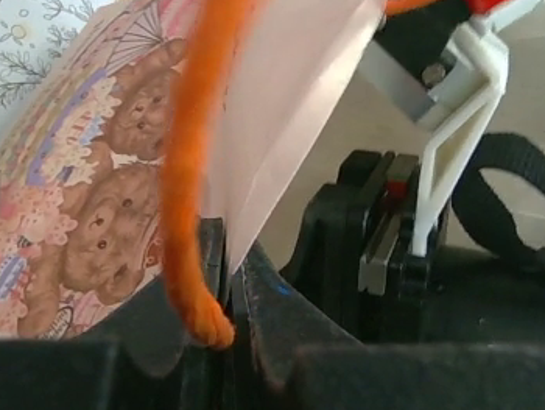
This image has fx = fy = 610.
### What's the distance to the surface at (140, 293) from the camera position? Report lengths in cm.
9.7 centimetres

### Please report the distance between the lens and the surface at (338, 21). Report lengths in cm.
12.9 centimetres

### how far between the surface at (394, 325) and the surface at (338, 21)
Report lengths in cm.
7.9 centimetres

### Give me the difference in range between the surface at (508, 231) and the surface at (475, 346), the first being farther. Report lengths in cm.
14.7 centimetres

### Need depth of the surface at (284, 128) from the camera. Report lengths in cm.
12.3 centimetres

### depth of the surface at (394, 325)
Report lengths in cm.
16.2 centimetres

### Judge whether the surface at (326, 239) lies more than 30 centimetres away from the camera. Write 1 for yes and 0 for no.
0

